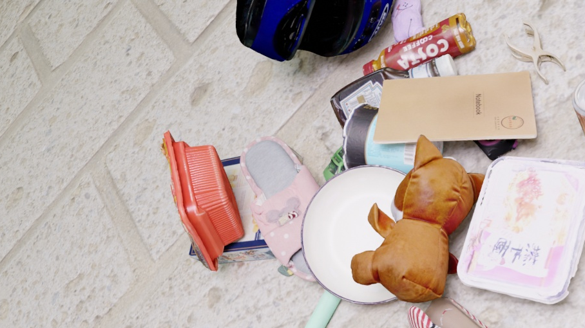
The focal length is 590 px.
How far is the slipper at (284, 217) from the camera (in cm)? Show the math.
Edge pixels: (270, 136), (304, 279)
Real size across the view ≈ 22.2 cm
Apparent size = √((304 − 270)² + (279 − 136)²) = 147 px
Distance = focal length × real size / apparent size = 590 × 22.2 / 147 = 89.1 cm
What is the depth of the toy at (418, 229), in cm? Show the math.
Edge pixels: (425, 136), (371, 284)
Real size across the view ≈ 19.7 cm
Apparent size = √((425 − 371)² + (284 − 136)²) = 158 px
Distance = focal length × real size / apparent size = 590 × 19.7 / 158 = 73.6 cm
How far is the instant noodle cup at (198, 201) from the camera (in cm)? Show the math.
Edge pixels: (168, 131), (215, 271)
Real size across the view ≈ 22.6 cm
Apparent size = √((215 − 168)² + (271 − 131)²) = 148 px
Distance = focal length × real size / apparent size = 590 × 22.6 / 148 = 90.1 cm
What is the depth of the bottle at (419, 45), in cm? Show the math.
Edge pixels: (364, 74), (470, 24)
Real size across the view ≈ 18.1 cm
Apparent size = √((470 − 364)² + (74 − 24)²) = 117 px
Distance = focal length × real size / apparent size = 590 × 18.1 / 117 = 91.3 cm
